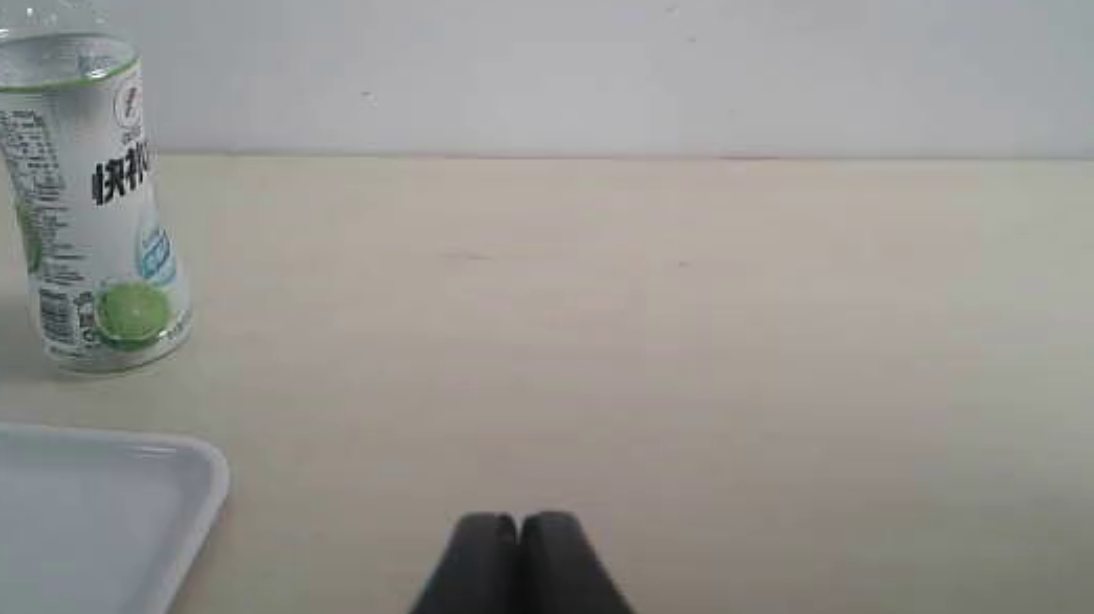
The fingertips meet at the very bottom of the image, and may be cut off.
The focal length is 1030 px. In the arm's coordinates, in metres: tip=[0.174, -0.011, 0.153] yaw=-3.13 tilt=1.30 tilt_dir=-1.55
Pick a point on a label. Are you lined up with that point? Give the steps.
Label: pixel (103, 265)
Going straight down, the gripper lands: below the image
Offset right in the image: about -0.171 m
Offset up in the image: about 0.289 m
Image right, in the arm's axes = (cos(yaw), sin(yaw)) = (cos(-3.13), sin(-3.13)) = (-1.000, -0.012)
Image up, in the arm's axes = (-sin(yaw), cos(yaw)) = (0.012, -1.000)
Move = offset right * image right + offset up * image up = -0.171 * (-1.000, -0.012) + 0.289 * (0.012, -1.000) = (0.174, -0.287) m
Goal = tip + move = (0.174, -0.011) + (0.174, -0.287) = (0.348, -0.298) m
Distance to move = sqrt(0.174^2 + (-0.287)^2) = 0.336 m
Lined up (within 0.02 m)? 0.336 >= 0.02, so no
